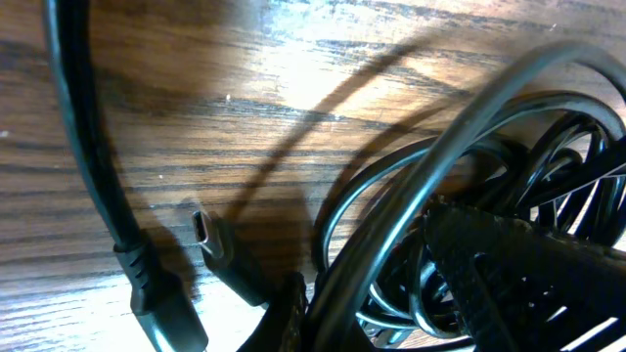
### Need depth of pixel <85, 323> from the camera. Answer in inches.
3.0 inches.

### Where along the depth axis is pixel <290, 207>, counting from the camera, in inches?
3.2 inches.

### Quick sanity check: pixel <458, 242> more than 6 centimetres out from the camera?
Yes.

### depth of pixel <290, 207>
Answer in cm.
8.0 centimetres.

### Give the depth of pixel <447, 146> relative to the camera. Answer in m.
0.069 metres.

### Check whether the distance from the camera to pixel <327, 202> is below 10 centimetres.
Yes.

